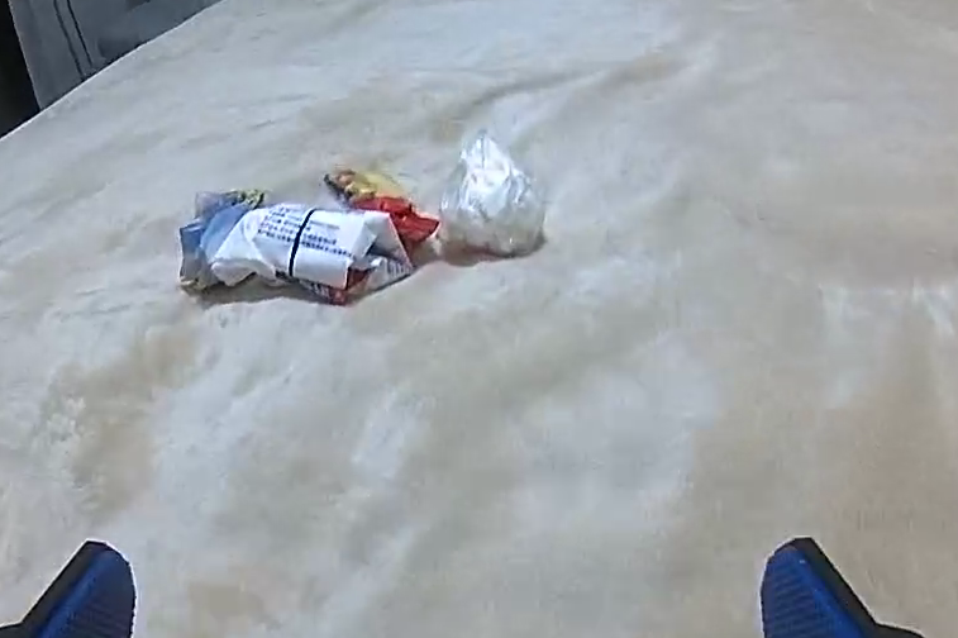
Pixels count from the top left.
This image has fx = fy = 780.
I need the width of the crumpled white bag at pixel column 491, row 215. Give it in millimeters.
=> Approximately 45 mm.
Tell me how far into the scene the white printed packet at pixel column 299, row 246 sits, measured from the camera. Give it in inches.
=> About 13.6 in from the camera.
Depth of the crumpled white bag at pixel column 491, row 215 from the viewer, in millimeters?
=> Somewhere near 349 mm.
